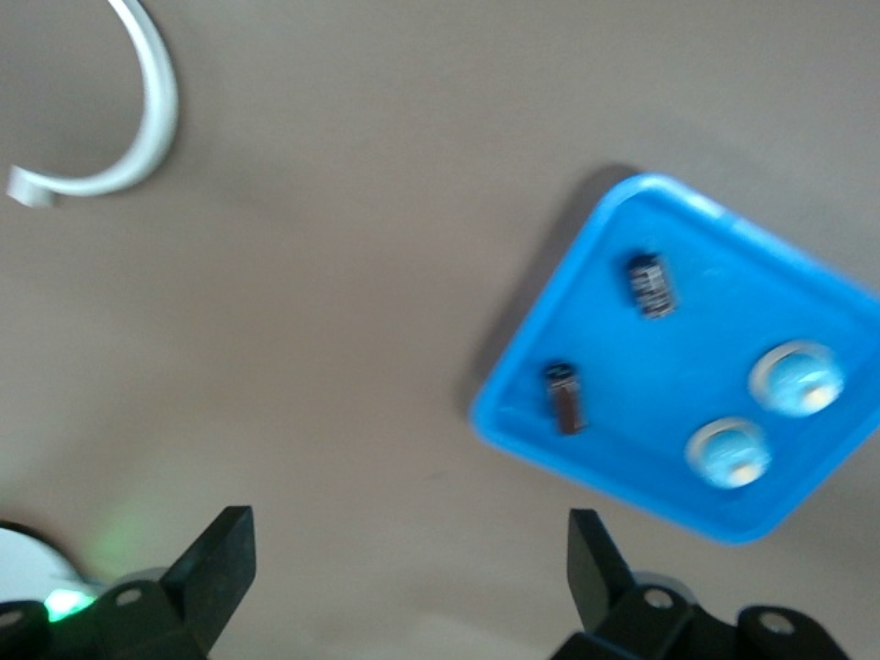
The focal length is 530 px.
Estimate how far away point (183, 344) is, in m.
0.477
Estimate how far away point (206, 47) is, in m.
0.377
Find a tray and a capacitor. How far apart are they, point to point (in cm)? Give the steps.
Tray: at (536, 362), depth ≈ 47.9 cm
Capacitor: at (563, 396), depth ≈ 46.1 cm
Difference across the image ≈ 3.5 cm
Depth difference = 47.9 - 46.1 = 1.8 cm
Total distance = sqrt(difference across the image^2 + depth difference^2) = sqrt(3.5^2 + 1.8^2) = 3.9 cm
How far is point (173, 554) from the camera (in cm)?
58.9
